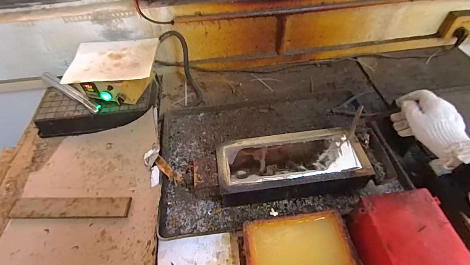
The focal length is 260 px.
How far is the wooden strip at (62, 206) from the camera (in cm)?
65.3
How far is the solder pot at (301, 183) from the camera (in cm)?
62.6
